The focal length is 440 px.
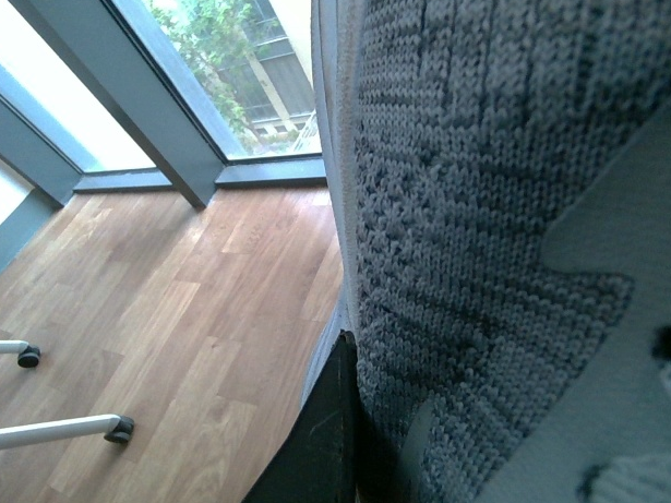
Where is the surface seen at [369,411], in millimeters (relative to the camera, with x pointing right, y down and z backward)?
(6, 27, -73)

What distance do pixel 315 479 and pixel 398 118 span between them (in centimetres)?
5.4

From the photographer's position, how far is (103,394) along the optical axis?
40.54 inches

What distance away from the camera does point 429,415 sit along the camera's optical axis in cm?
6.9

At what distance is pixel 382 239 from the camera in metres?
0.072

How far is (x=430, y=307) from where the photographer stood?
66mm

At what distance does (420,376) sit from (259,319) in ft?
3.143

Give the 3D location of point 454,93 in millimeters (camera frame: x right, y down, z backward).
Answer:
(17, -22, -62)

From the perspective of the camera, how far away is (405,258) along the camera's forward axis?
2.65 inches

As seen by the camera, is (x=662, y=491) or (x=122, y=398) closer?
(x=662, y=491)

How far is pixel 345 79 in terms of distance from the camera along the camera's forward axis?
8.2 cm

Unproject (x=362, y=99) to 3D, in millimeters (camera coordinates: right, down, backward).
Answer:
(5, -26, -76)

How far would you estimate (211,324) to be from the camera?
104.7 centimetres

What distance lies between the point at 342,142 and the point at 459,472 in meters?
0.060

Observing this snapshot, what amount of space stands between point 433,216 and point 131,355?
117.9 centimetres

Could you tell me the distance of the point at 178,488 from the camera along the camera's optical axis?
2.599 feet

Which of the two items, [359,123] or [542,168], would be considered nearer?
[542,168]

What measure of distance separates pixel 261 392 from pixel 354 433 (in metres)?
0.844

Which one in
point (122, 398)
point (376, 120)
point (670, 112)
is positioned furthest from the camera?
point (122, 398)

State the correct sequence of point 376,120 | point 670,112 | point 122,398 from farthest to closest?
1. point 122,398
2. point 376,120
3. point 670,112

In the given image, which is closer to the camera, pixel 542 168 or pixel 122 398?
pixel 542 168

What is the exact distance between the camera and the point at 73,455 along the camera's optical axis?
0.941m

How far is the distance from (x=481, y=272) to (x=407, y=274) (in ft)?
0.036
